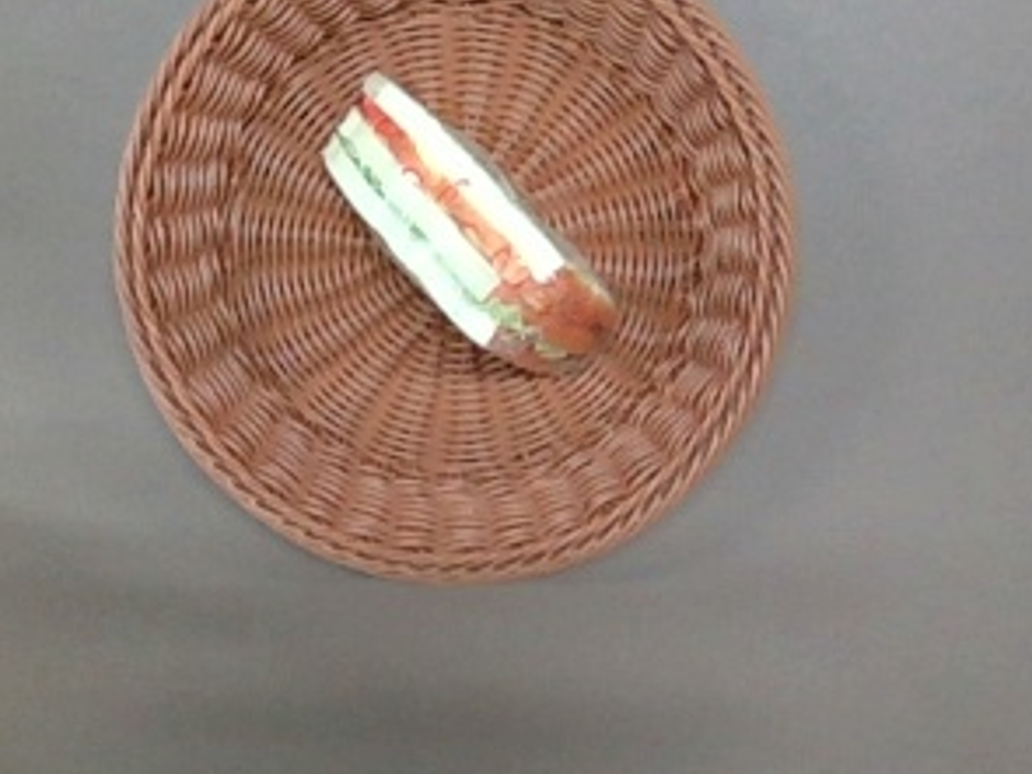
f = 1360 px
If the sandwich rested centered on top of the basket at (271,401), would it hide the basket at (271,401) from a camera looking straight down?
no

Which side of the frame should the arm head for if it wants to touch the basket at (271,401): right or left?
left

